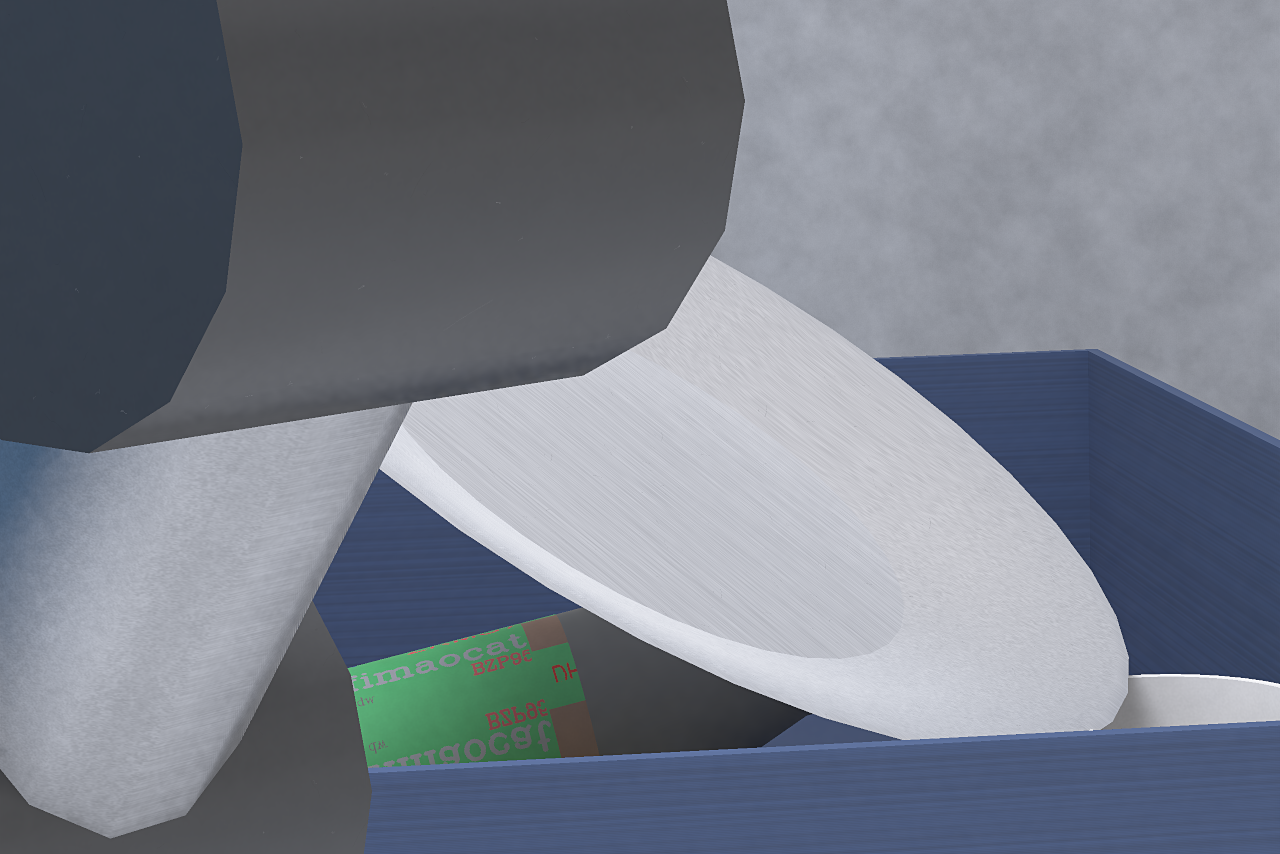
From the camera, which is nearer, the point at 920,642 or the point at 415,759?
the point at 920,642

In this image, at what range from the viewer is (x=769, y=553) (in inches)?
37.06

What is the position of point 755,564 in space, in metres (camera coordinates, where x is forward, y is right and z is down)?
(0.930, 0.029, 0.034)

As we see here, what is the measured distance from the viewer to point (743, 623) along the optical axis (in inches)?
35.25

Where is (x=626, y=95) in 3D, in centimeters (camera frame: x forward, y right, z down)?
(43.8, -0.2, -3.9)

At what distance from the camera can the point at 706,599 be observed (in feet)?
2.94

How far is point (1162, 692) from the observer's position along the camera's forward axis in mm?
960

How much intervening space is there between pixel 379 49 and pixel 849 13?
3.75 m

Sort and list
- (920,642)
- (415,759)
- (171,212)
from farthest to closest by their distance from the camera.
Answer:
(415,759)
(920,642)
(171,212)

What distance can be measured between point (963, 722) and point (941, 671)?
4.2 cm

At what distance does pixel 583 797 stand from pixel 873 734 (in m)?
0.55

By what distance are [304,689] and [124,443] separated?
94 millimetres

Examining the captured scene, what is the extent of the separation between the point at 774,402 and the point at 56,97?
61.7 centimetres

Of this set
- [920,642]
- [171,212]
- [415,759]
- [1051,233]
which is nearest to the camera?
[171,212]

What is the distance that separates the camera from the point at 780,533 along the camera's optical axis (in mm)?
956

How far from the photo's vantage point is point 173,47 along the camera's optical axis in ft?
1.32

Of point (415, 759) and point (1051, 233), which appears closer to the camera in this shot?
point (415, 759)

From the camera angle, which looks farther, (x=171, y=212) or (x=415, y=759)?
(x=415, y=759)

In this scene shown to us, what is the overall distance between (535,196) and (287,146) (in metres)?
0.04

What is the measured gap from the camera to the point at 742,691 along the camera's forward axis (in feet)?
3.43

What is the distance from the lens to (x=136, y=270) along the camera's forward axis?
41.1cm

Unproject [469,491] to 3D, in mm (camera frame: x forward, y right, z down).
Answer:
(881, -40, 15)

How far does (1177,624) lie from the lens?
4.031 ft
